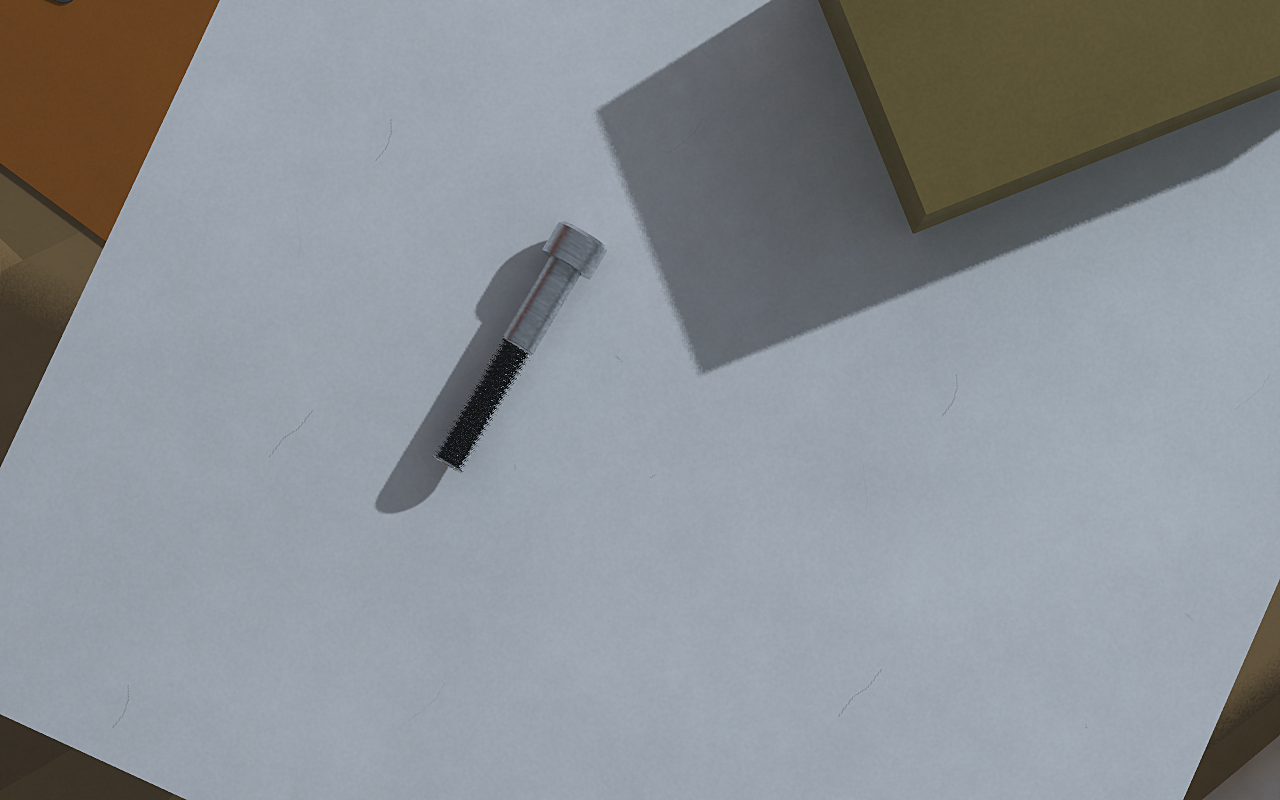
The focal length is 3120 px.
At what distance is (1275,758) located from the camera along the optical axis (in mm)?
712

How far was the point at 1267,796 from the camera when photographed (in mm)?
679

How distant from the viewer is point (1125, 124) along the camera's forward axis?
49.2cm

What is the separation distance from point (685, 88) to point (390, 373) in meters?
0.068

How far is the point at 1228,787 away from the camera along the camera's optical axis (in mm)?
723

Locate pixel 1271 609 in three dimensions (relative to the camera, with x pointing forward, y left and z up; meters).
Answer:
(0.737, -0.149, -0.049)

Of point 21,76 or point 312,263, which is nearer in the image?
point 312,263

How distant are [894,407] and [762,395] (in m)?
0.022

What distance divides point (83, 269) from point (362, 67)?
24.3 cm

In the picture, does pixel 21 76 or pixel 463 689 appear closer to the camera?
pixel 463 689

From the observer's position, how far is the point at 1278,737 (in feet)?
2.405

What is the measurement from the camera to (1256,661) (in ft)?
2.414

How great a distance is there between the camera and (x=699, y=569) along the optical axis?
51.1cm

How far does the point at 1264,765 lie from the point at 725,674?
245 millimetres

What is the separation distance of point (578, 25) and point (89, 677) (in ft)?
0.440

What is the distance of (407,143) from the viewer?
0.516 m

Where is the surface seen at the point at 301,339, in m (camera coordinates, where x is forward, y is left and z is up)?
(0.513, 0.056, 0.010)

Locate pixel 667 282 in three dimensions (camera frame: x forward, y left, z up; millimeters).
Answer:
(514, -5, 19)

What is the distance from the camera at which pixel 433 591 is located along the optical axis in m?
0.510

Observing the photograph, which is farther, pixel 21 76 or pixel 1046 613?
pixel 21 76

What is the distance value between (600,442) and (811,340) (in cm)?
3.9
